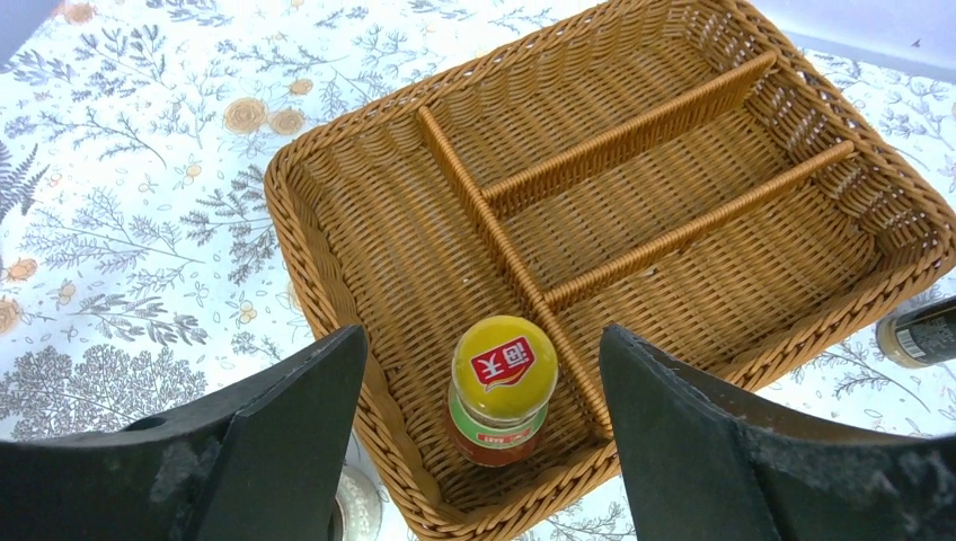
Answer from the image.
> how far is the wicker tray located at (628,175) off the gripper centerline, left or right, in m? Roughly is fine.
0.12 m to the right, roughly.
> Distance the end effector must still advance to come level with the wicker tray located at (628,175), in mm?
The wicker tray located at (628,175): 233 mm.
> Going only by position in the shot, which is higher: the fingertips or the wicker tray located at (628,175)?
In the shot, the wicker tray located at (628,175) appears higher than the fingertips.
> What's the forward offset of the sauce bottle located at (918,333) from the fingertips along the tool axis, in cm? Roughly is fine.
I'd say 9 cm.
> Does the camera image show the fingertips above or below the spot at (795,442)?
The fingertips appear above the spot at (795,442) in the camera image.
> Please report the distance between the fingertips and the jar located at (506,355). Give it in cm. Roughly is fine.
I estimate 1 cm.
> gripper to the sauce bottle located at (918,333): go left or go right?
Right, as far as I can tell.
